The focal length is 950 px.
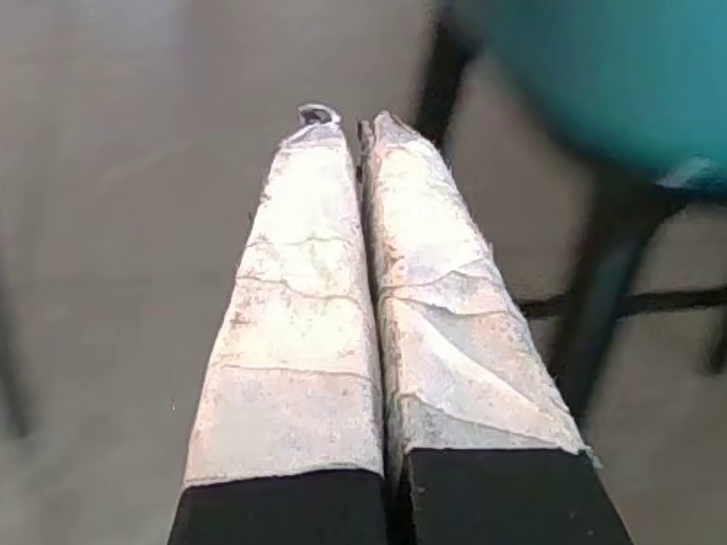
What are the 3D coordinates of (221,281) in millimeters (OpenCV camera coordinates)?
(-179, 10, 1173)

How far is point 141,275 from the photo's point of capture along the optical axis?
1.163 m

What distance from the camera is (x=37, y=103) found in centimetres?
144.0

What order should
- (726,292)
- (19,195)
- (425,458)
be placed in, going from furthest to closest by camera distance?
(19,195) > (726,292) > (425,458)

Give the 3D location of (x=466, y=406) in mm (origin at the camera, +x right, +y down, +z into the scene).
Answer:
(9, 12, 88)

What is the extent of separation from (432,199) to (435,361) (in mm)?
28

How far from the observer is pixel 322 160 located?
4.92 inches

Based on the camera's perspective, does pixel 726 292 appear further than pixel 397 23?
No

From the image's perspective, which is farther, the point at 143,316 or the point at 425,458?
the point at 143,316

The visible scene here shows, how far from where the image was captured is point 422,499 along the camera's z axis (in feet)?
0.259

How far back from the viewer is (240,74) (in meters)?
1.546

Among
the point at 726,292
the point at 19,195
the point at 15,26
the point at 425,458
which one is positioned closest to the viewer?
the point at 425,458

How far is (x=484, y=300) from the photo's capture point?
0.101m

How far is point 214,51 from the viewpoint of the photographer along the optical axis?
1.600 meters

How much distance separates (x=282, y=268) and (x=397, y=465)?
0.028m

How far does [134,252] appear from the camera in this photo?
3.923ft

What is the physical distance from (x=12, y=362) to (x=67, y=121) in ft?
2.065

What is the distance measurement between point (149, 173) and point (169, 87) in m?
0.236

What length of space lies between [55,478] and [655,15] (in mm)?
760

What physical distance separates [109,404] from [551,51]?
2.349ft

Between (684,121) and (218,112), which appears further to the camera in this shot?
(218,112)

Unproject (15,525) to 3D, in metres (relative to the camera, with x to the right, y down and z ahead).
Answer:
(-0.334, 0.242, 0.889)

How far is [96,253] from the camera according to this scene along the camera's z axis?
119.1cm
